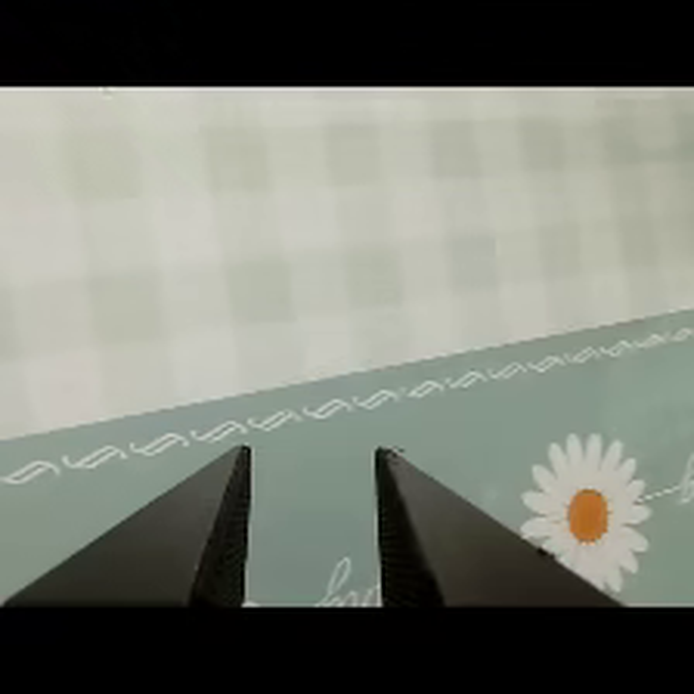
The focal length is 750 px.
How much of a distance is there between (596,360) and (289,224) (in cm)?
25.4

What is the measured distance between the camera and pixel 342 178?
18.21 inches

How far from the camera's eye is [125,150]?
40.7 cm

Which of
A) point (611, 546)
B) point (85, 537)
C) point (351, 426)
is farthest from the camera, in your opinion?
point (611, 546)

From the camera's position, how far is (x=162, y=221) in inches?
16.28

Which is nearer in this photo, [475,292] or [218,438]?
[218,438]

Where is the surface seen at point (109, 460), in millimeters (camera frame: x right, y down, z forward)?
(-113, 54, 394)

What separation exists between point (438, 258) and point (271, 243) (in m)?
0.118

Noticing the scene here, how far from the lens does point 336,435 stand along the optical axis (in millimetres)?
451

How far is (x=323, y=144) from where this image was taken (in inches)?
18.04

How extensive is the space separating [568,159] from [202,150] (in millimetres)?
273

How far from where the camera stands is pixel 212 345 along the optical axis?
0.421 m

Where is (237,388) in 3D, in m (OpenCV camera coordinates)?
(-0.049, 0.017, 0.426)

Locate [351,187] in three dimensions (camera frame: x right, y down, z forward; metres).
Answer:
(0.018, -0.107, 0.465)

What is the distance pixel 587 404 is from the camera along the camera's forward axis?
53.8 centimetres

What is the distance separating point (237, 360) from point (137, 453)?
0.076m

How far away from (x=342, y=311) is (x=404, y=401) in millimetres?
70

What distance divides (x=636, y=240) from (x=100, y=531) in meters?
0.436

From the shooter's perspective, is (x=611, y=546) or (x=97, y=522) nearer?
(x=97, y=522)

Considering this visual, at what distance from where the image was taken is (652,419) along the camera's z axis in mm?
565

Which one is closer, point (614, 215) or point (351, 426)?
point (351, 426)

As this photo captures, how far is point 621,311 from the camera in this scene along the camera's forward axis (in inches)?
21.93

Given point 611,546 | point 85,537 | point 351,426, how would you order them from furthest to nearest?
point 611,546 → point 351,426 → point 85,537
